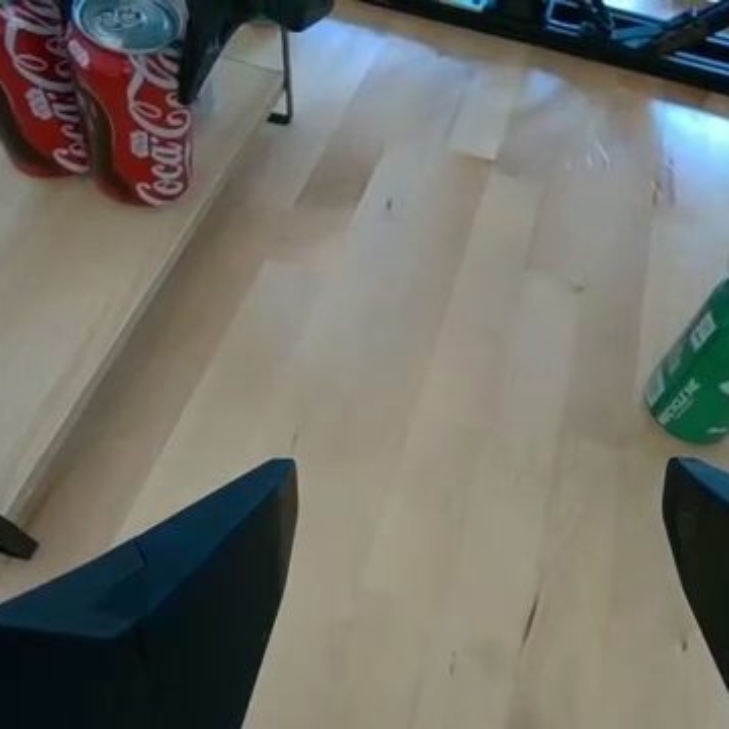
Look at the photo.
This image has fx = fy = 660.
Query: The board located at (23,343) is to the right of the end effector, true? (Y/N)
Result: N
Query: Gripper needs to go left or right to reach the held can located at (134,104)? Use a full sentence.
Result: With the gripper as reference, the held can located at (134,104) sits to the left.
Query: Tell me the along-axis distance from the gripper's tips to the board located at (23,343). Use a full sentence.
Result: Along the gripper's pointing direction, the board located at (23,343) lies ahead of the fingertips by 26.7 cm.
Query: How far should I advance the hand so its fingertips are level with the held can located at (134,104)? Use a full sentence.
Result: The approach-axis offset between the TCP and the held can located at (134,104) is 29.7 cm.
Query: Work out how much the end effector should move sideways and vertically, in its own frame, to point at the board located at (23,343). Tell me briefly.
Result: Move 24.0 cm left and 5.9 cm down.
